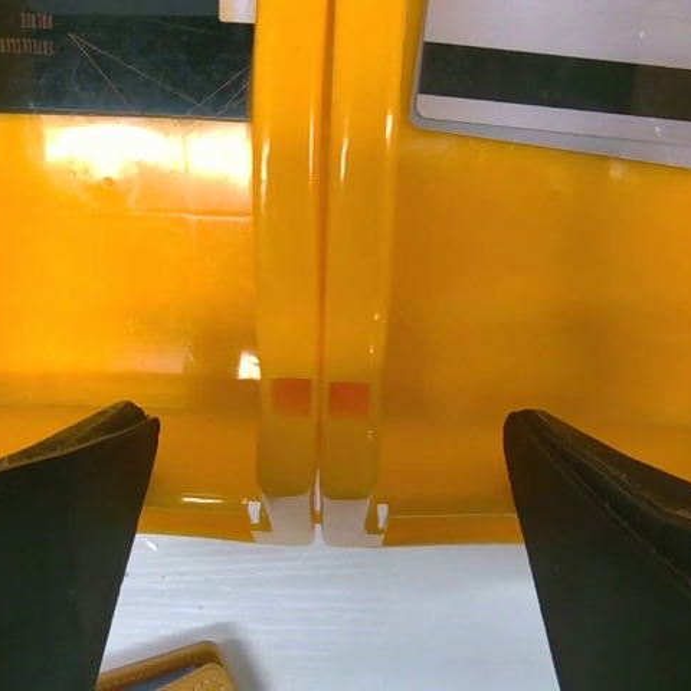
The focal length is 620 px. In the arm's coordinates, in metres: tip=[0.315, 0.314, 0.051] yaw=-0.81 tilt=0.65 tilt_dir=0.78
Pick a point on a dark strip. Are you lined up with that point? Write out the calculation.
Dark strip: pixel (497, 75)
Where the gripper would land, going straight down: (327, 419)
Gap right in the picture ≈ 0.040 m
Gap up in the picture ≈ 0.082 m
Picture right, in the arm's axes = (cos(yaw), sin(yaw)) = (cos(-0.81), sin(-0.81)) = (0.689, -0.724)
Picture up, in the arm's axes = (-sin(yaw), cos(yaw)) = (0.724, 0.689)
Move = gap right × picture right + gap up × picture up = 0.040 × (0.689, -0.724) + 0.082 × (0.724, 0.689) = (0.087, 0.028) m
Goal = tip + move = (0.315, 0.314) + (0.087, 0.028) = (0.402, 0.342) m
Distance to move = √(0.087² + 0.028²) = 0.091 m
Lined up (within 0.02 m)? 0.091 ≥ 0.02, so no
